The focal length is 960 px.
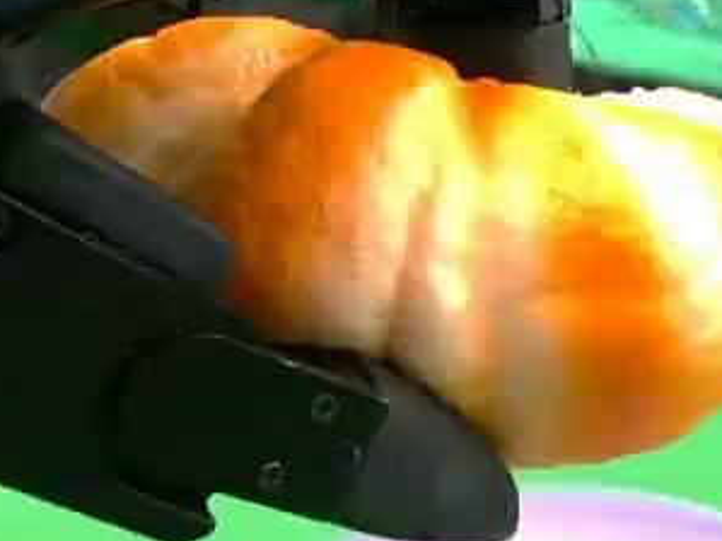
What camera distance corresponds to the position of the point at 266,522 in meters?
0.314

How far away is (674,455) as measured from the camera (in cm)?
36.3

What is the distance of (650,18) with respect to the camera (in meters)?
0.982

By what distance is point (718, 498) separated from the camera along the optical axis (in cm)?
33.7

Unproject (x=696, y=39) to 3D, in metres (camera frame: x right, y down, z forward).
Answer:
(0.327, -0.225, 0.892)

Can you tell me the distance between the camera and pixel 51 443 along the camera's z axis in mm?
88

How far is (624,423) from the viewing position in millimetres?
114

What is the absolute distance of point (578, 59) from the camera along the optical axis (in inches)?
34.38

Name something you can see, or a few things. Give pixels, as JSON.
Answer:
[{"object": "bread", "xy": [484, 237]}]

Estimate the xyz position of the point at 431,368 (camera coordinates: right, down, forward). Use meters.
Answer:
(0.008, 0.011, 0.108)

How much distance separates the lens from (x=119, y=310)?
3.40 inches
